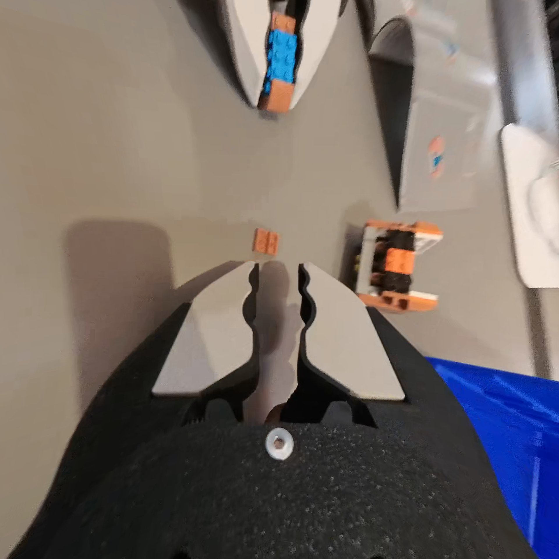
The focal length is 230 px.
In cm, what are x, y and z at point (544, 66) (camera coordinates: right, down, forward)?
(46.2, -37.1, 40.8)

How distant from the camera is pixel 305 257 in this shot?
177 mm

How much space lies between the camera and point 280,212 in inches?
6.78

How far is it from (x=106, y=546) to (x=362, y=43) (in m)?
0.345

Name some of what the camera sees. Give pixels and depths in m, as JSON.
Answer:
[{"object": "small orange plate", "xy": [266, 249], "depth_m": 0.162}, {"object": "blue bin", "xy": [508, 453], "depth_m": 0.253}]

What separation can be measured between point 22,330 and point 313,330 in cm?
13.6

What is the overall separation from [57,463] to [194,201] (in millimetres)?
150

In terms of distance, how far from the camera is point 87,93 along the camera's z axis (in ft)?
0.426

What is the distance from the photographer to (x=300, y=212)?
17.9cm

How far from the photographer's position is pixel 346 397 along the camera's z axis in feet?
0.211

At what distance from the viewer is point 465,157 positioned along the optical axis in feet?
0.815

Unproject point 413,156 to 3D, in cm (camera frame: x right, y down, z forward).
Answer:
(12.2, -11.2, 21.3)

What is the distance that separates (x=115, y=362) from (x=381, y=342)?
131 mm

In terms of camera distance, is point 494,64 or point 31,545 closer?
point 31,545

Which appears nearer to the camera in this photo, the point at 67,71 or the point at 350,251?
the point at 67,71

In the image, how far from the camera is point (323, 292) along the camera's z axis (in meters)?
0.103

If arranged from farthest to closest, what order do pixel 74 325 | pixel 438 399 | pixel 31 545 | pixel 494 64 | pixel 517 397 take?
pixel 494 64 → pixel 517 397 → pixel 74 325 → pixel 438 399 → pixel 31 545

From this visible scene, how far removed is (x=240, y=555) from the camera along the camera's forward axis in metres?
0.037
